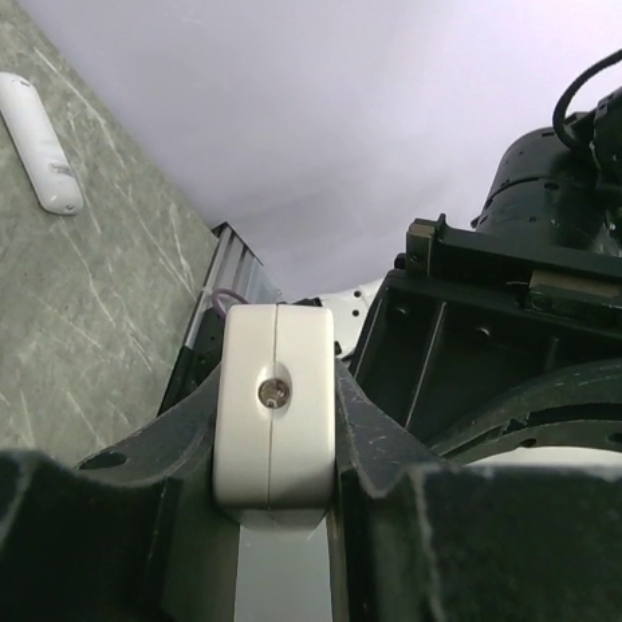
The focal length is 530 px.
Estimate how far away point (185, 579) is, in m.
0.063
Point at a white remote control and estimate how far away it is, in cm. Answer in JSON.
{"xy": [16, 98], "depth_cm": 48.3}
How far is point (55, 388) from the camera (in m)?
0.406
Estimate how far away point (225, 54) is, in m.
0.640
